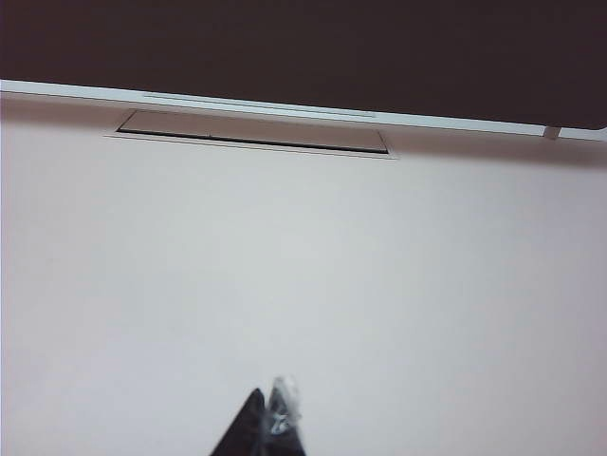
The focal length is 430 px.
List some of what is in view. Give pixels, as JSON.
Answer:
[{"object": "cable hatch", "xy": [251, 133]}]

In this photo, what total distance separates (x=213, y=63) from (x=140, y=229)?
13.96 inches

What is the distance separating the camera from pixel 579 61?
0.67 m

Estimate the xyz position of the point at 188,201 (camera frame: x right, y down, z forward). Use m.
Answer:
(-0.124, -0.025, 0.443)

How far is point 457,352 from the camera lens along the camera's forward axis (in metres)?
0.30

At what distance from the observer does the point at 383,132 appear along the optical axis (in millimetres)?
686

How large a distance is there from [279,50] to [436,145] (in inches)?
10.86

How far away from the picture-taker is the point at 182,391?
0.26 m

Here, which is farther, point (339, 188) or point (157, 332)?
point (339, 188)

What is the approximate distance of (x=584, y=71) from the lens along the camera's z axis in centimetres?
67.6

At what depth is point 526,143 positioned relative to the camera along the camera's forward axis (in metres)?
0.71

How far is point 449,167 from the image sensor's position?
0.59 m

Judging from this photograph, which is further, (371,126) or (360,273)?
(371,126)

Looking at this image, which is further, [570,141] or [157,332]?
[570,141]

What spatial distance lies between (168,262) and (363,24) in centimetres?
45.8

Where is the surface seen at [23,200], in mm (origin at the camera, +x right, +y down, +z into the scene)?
(-273, -25, 413)

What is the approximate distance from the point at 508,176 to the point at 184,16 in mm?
501

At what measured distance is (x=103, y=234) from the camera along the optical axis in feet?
1.25
